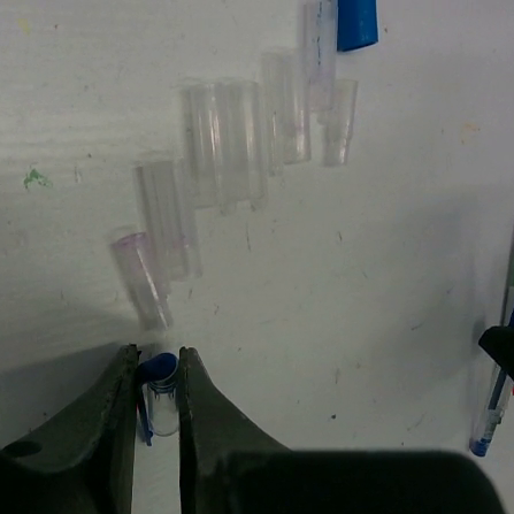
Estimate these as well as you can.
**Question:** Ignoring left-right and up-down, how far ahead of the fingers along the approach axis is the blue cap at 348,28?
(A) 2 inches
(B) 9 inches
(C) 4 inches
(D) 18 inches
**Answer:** C

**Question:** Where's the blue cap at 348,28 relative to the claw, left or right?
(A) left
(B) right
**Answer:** B

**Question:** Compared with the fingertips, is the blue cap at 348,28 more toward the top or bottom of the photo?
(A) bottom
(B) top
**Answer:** B

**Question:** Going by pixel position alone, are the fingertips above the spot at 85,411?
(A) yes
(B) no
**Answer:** A

